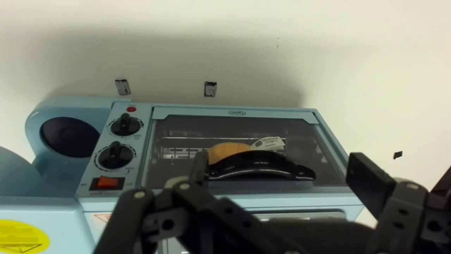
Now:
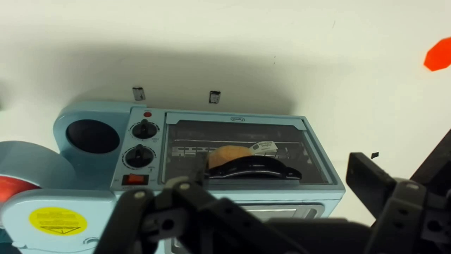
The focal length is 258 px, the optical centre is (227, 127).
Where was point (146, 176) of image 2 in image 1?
[122, 179]
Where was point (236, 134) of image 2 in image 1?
[236, 130]
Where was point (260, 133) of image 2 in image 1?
[264, 129]
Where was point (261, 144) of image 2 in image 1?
[265, 140]
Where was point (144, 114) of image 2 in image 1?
[127, 109]
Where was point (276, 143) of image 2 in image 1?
[283, 139]
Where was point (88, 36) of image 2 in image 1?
[59, 19]
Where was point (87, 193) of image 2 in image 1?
[45, 202]
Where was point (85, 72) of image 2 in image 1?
[60, 62]
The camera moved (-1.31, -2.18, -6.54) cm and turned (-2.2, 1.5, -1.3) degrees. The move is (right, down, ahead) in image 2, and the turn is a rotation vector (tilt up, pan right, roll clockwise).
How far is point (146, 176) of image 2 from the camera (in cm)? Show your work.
In image 1: (122, 179)
Lens distortion: small
Corrected for the turn = (122, 179) rotated by (2.2, -1.5, 1.3) degrees = (114, 167)
Shift in x = 114 - 146 = -32 px
Pixels from centre = 114 - 227 = -113 px
Depth = (focal length * move right - pixels from centre * move ahead) / shift = (258 * (-1.31) - (-113) * (-6.54)) / (-32) = (-337.98 - 739.02) / (-32) = -1077 / (-32) = 33.7 cm
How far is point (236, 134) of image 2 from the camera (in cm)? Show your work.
In image 1: (236, 130)
Lens distortion: small
Corrected for the turn = (236, 130) rotated by (2.2, -1.5, 1.3) degrees = (229, 120)
Shift in y = 120 - 134 = -14 px
Pixels from centre = 120 - 127 = -7 px
Depth = (focal length * move down - pixels from centre * move ahead) / shift = (258 * (-2.18) - (-7) * (-6.54)) / (-14) = (-562.44 - 45.78) / (-14) = -608.22 / (-14) = 43.4 cm
